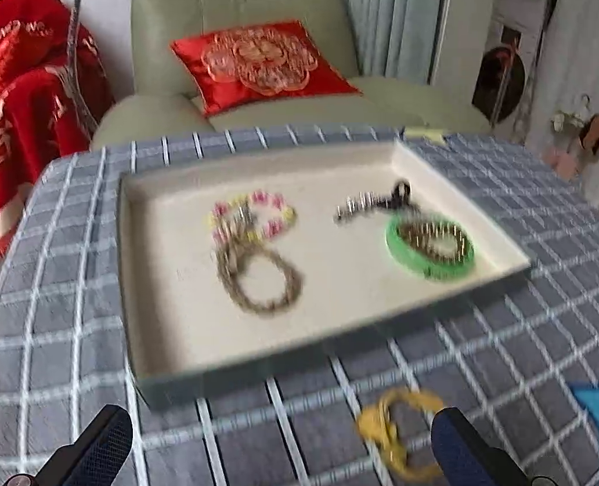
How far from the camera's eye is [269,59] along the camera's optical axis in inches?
34.31

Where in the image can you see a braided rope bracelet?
(262, 280)

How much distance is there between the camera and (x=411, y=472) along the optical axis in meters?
0.14

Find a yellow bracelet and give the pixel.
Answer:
[392,440]

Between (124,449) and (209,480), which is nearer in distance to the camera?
(124,449)

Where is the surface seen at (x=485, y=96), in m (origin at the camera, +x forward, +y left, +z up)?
(1.511, -0.916, 0.764)

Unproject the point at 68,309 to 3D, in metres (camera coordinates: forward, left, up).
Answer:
(0.209, 0.161, -0.041)

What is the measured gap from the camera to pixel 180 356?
18.9cm

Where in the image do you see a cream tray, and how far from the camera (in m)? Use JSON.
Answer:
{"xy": [154, 280], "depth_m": 0.233}

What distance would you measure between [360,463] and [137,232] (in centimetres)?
23.5

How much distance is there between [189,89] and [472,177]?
2.911ft

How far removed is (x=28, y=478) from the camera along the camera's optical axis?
0.05m

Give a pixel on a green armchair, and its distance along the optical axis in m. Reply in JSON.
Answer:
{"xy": [241, 20], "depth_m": 1.015}

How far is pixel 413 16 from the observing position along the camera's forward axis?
1.02 metres

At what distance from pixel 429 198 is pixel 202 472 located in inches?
12.47

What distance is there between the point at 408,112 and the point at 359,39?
0.63 metres

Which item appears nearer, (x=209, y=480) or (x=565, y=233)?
(x=209, y=480)

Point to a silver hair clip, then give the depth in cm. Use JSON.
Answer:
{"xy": [366, 205], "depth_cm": 31.2}

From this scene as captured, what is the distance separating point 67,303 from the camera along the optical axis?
21.4cm

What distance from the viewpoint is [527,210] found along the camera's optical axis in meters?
0.37

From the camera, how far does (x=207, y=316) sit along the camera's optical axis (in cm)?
21.2

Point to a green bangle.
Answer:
[430,249]

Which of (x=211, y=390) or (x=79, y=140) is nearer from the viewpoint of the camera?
(x=211, y=390)
